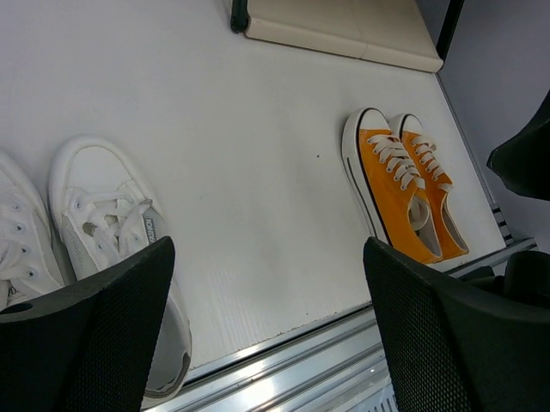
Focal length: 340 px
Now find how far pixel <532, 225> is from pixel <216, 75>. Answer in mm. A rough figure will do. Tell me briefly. The distance separating pixel <216, 75> and pixel <532, 225> is roughly 699 millimeters.
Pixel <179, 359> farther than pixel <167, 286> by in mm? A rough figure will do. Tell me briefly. Pixel <179, 359> is more remote from the camera than pixel <167, 286> by 104 millimeters.
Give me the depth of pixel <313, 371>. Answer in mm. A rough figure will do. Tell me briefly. Relative to the camera, pixel <313, 371> sits at a depth of 368 millimeters.
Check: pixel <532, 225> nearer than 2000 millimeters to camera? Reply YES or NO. YES
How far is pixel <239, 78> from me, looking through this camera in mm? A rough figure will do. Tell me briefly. The camera is separated from pixel <239, 78> by 451 millimeters.
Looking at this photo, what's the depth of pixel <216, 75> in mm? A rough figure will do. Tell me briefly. The estimated depth of pixel <216, 75> from the camera is 434 millimeters.
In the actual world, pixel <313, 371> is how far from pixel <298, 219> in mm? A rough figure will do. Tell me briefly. The 3D distance between pixel <313, 371> and pixel <298, 219> comes to 175 millimeters.
